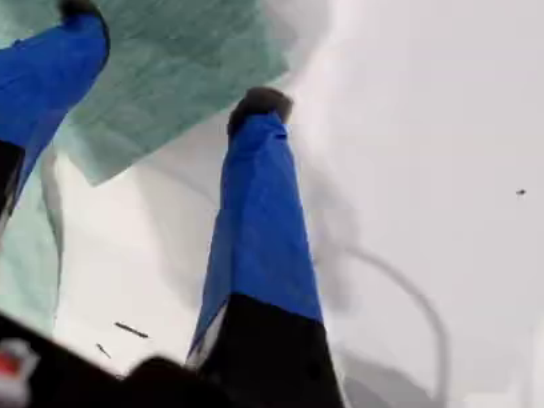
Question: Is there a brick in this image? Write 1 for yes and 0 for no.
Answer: 0

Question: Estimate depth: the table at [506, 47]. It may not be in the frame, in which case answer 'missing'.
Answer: That's 16.5 centimeters.

